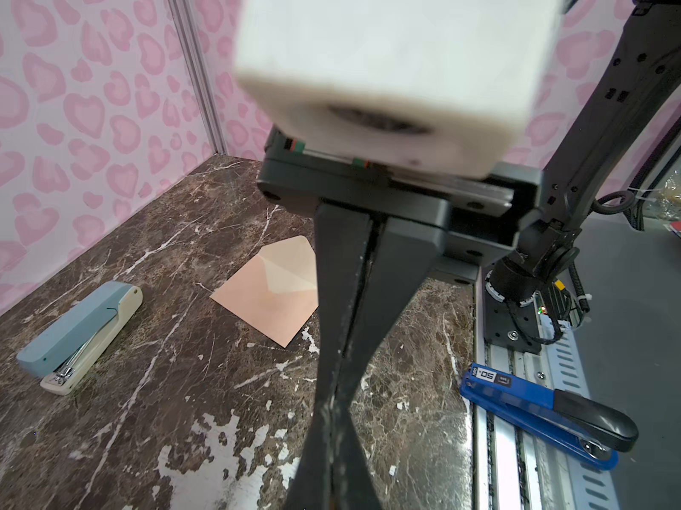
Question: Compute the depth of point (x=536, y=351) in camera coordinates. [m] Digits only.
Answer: 0.397

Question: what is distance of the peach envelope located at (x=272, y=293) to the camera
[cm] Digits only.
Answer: 47.0

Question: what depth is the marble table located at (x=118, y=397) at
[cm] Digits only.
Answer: 35.4

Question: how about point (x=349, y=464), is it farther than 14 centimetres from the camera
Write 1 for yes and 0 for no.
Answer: 0

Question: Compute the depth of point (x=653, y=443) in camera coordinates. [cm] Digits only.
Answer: 33.1

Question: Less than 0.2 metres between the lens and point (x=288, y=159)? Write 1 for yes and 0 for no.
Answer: 1

